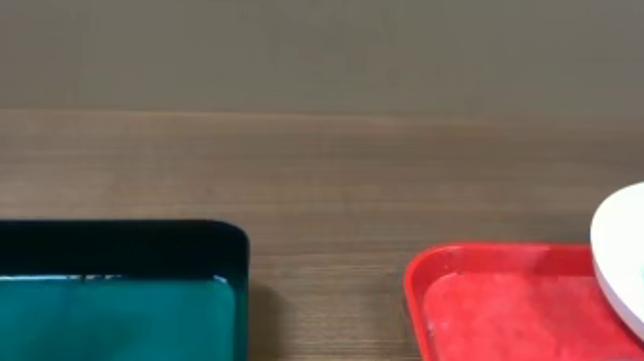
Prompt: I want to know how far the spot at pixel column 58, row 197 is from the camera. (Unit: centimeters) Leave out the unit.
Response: 44.5

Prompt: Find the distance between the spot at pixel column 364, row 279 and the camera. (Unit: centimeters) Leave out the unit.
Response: 38.3

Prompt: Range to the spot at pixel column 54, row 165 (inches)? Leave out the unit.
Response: 19.2

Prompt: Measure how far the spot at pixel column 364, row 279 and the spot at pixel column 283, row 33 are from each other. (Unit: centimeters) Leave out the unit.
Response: 27.1

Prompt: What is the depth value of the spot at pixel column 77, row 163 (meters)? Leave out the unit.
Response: 0.492

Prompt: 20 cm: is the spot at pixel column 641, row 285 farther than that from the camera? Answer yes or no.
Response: Yes

